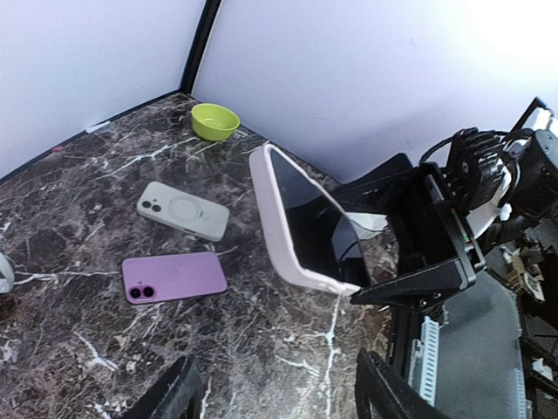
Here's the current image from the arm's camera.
> How far must the end effector move forward until its tips are level with the purple phone located at (x=171, y=277)? [centimetres]
26.0 cm
> For the next grasp on the purple phone located at (x=171, y=277), shift left or shift right?
left
